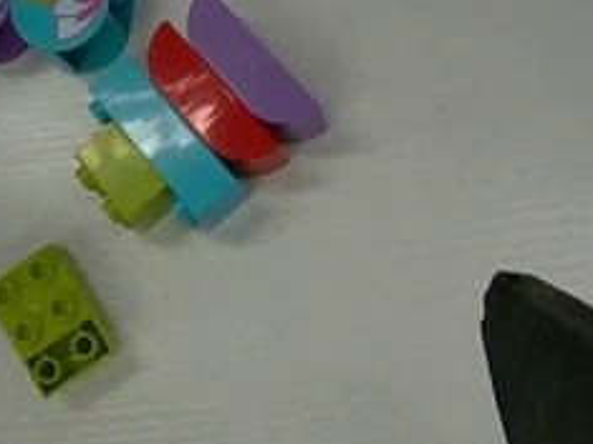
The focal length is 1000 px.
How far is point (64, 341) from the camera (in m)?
0.356
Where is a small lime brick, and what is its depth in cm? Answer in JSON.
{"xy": [56, 329], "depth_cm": 35.5}
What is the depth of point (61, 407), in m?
0.369
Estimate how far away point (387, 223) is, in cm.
35.7
